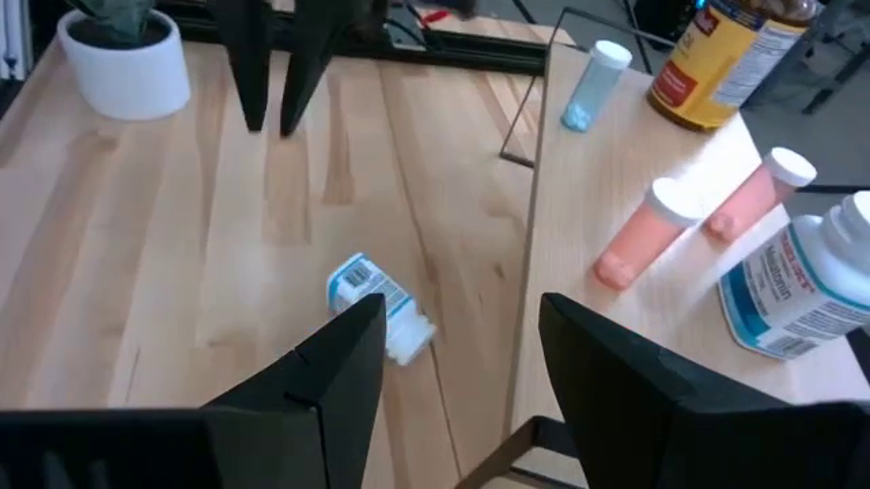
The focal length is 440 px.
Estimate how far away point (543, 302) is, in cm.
11.0
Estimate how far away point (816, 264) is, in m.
0.208
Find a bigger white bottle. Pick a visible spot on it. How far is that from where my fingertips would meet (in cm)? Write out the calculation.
Where the fingertips would meet: pixel (474, 315), depth: about 10.9 cm
Bigger white bottle: pixel (795, 290), depth: about 21.4 cm
Ahead = object depth - fingertip depth = 21.4 - 10.9 = 10.5 cm
Right of the fingertips: about 16.8 cm
Down from the fingertips: about 0.6 cm
Straight-line distance = sqrt(ahead^2 + right^2 + down^2) = sqrt(10.5^2 + 16.8^2 + 0.6^2) = 19.8 cm
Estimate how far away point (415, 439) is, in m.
0.325
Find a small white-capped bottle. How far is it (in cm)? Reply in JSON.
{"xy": [608, 55], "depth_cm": 30.2}
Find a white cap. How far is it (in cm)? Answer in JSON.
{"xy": [793, 170], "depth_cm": 25.8}
